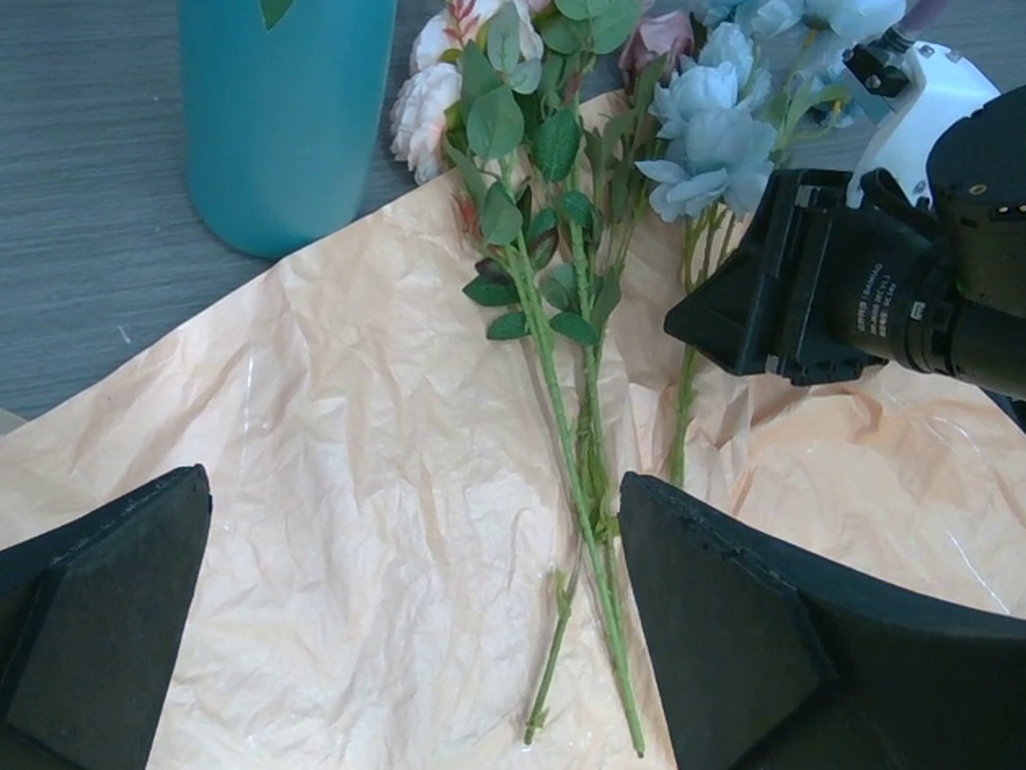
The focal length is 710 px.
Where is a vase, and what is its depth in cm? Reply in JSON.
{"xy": [283, 82], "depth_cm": 26.2}
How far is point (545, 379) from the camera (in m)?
0.411
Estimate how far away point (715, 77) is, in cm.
41.6
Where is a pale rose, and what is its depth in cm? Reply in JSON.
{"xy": [431, 90], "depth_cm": 39.1}
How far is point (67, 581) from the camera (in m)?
0.089
